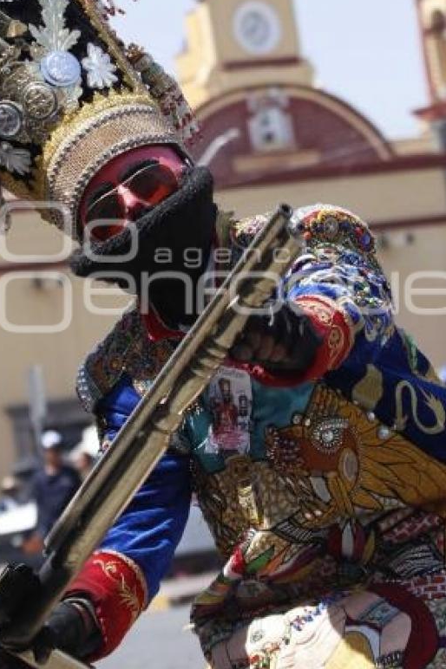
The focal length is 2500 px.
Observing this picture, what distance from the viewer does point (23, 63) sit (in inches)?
149

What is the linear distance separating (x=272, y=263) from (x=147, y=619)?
48.9ft

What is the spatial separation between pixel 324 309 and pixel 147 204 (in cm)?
33

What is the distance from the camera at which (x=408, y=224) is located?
135ft

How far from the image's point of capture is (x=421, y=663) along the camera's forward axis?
3.70m

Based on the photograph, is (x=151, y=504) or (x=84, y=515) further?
(x=151, y=504)

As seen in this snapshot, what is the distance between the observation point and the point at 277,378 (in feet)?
11.0

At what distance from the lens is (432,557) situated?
3.77 metres

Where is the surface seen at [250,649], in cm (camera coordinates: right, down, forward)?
(4, 48, 383)

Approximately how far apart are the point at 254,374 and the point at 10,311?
34.1 metres

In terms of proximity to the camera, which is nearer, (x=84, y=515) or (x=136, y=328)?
(x=84, y=515)

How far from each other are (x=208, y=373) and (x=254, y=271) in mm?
163

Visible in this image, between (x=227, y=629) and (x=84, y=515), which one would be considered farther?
(x=227, y=629)

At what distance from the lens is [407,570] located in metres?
3.77

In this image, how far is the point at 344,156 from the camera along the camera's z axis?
42.5m

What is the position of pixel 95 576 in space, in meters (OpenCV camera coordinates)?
(-0.19, 0.36, 3.72)

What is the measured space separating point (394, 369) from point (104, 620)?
569 millimetres

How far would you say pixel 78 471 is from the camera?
2146 centimetres

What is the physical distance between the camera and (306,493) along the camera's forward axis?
148 inches

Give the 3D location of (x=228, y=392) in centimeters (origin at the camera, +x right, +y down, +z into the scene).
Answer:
(1, 9, 372)

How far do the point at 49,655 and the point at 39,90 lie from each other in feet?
2.99
